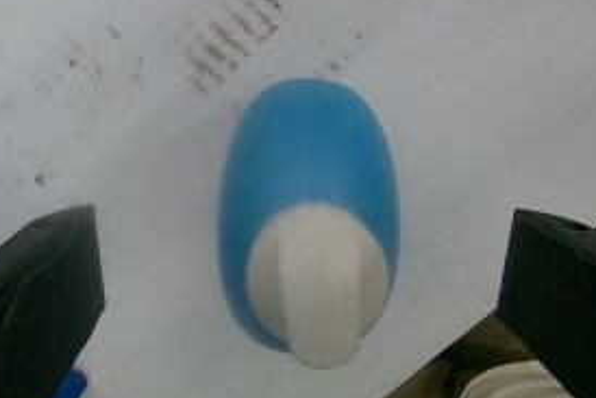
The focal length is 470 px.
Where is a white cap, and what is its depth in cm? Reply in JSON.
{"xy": [318, 272], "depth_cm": 10.0}
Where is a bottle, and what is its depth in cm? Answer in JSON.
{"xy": [307, 233], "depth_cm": 10.4}
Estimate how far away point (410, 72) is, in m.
0.282
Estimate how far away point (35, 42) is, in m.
0.287
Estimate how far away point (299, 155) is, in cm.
12.3
